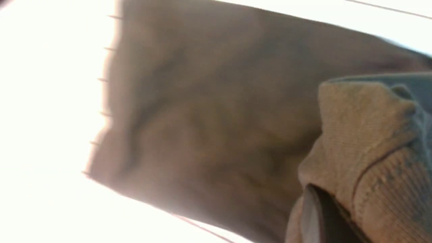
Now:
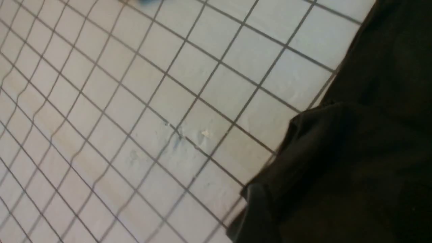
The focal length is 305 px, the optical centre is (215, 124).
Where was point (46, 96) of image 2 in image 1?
out of view
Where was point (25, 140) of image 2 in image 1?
out of view
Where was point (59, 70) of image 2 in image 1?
out of view
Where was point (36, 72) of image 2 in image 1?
out of view
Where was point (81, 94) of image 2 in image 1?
out of view
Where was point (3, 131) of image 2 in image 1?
out of view
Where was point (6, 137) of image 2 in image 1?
out of view
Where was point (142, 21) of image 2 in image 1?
out of view
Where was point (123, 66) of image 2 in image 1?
out of view
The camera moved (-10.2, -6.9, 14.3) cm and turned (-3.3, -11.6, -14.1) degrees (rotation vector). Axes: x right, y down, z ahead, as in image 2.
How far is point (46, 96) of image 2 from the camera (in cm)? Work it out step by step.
Match in image 1: out of view, so can't triangulate
Estimated depth ≈ 33.6 cm
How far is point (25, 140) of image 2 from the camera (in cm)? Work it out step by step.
Match in image 1: out of view, so can't triangulate
Estimated depth ≈ 35.5 cm
